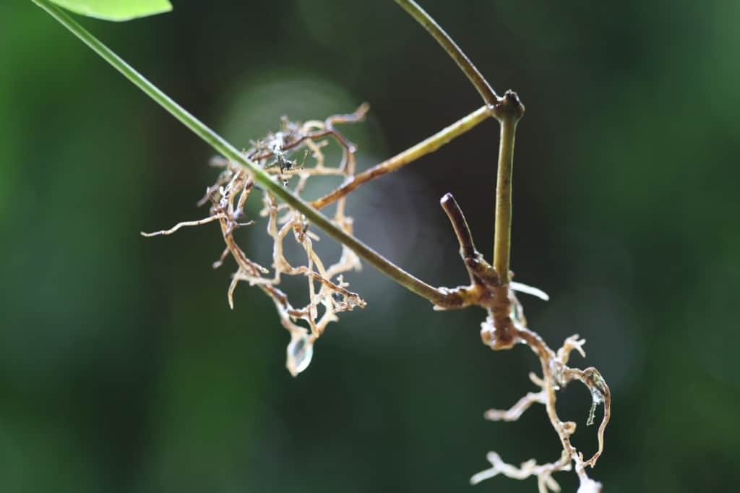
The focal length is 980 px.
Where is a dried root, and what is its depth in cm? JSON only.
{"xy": [551, 363], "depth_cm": 11.0}
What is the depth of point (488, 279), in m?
0.11
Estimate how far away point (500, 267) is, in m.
0.11
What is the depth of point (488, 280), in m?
0.11
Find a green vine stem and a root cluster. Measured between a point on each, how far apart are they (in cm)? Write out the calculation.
Green vine stem: at (504, 183), depth ~ 10.7 cm
Root cluster: at (286, 223), depth ~ 12.1 cm
Difference in the image plane ~ 2.5 cm
Depth difference = 12.1 - 10.7 = 1.4 cm
Total distance = sqrt(difference in the image plane**2 + depth difference**2) = sqrt(2.5**2 + 1.4**2) = 2.9 cm
